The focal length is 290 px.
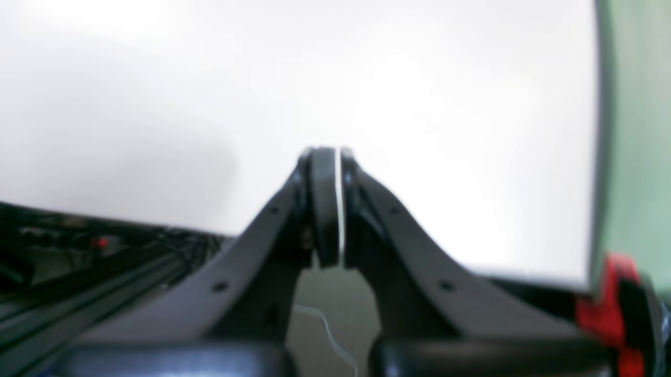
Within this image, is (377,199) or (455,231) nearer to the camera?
(377,199)

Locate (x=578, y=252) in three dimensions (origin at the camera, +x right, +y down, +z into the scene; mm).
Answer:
(185, 48, 218)

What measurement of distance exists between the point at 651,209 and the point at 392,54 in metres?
0.242

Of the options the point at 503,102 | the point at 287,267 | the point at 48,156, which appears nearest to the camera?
the point at 287,267

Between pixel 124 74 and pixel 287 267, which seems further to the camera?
pixel 124 74

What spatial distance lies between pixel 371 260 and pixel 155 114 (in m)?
0.156

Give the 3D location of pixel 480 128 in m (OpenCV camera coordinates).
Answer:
(0.105, -0.044, 0.207)

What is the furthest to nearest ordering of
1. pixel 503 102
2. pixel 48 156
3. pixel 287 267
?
pixel 503 102, pixel 48 156, pixel 287 267

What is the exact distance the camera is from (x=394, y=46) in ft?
0.647

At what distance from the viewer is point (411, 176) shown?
0.195 m

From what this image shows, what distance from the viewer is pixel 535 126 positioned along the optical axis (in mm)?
216

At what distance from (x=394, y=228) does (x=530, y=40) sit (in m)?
0.233

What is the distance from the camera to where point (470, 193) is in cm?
20.3

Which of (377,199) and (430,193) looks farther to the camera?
(430,193)

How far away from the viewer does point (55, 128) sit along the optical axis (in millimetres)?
157

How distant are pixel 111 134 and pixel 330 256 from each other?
0.152m

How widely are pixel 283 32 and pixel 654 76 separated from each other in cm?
30.8

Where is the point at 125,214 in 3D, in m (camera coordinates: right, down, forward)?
(-0.120, 0.014, 0.162)

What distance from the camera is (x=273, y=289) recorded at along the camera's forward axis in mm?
73

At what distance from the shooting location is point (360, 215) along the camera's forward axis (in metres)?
0.088

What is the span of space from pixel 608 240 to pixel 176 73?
1.087 feet

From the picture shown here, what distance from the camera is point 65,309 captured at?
0.267m

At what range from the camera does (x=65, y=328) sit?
0.262 metres
